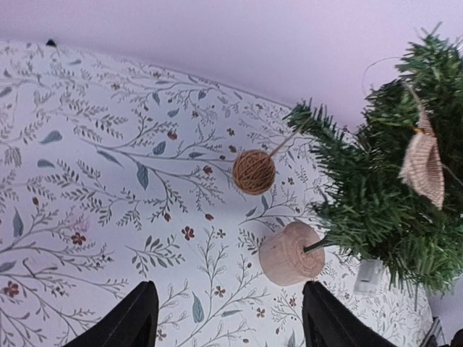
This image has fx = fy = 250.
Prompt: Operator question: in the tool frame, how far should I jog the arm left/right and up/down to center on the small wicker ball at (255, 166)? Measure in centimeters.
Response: 2.8 centimeters to the right, 2.8 centimeters down

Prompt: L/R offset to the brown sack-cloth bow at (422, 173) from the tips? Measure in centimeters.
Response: 10.0 centimeters to the right

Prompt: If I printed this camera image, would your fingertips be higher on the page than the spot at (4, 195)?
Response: no

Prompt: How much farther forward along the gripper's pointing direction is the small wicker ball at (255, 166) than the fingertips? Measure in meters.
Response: 0.189 meters

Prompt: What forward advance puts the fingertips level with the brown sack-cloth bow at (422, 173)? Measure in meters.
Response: 0.029 meters

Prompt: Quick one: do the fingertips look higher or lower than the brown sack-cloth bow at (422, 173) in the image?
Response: lower

